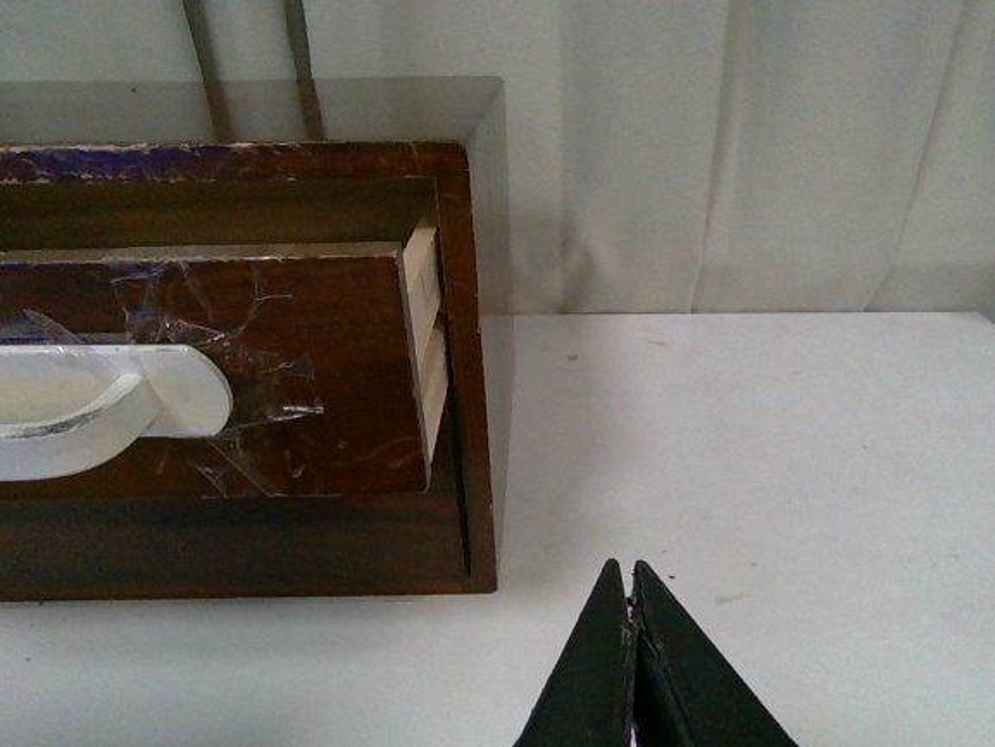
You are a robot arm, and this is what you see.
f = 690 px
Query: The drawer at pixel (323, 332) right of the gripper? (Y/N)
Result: N
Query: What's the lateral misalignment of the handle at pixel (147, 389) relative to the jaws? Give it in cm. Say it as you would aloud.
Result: Twelve centimetres left
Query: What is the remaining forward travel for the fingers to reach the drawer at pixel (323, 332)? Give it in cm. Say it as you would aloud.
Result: Ten centimetres
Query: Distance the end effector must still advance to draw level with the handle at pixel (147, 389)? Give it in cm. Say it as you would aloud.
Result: Nine centimetres
